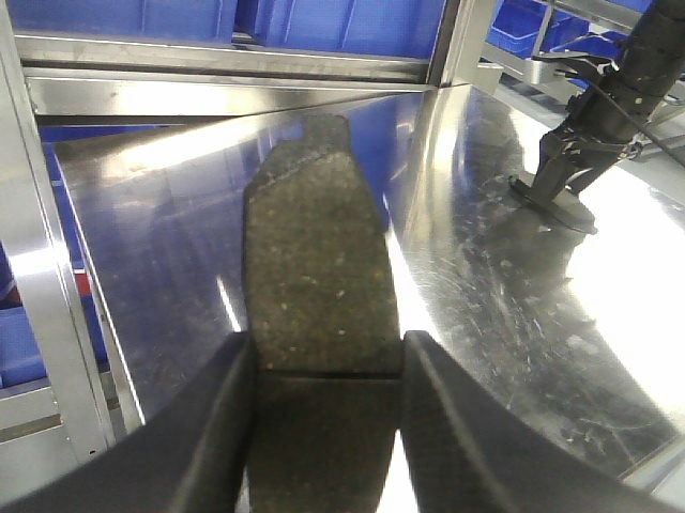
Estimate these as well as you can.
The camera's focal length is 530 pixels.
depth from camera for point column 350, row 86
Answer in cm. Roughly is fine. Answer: Roughly 76 centimeters.
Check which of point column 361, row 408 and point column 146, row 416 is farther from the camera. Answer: The more distant is point column 146, row 416.
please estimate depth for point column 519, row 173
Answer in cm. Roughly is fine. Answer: It's roughly 60 centimeters from the lens.
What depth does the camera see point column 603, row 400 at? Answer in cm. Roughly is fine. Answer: I'd estimate 37 centimeters.
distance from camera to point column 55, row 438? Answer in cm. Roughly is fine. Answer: Approximately 108 centimeters.
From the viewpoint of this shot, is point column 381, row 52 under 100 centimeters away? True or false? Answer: true
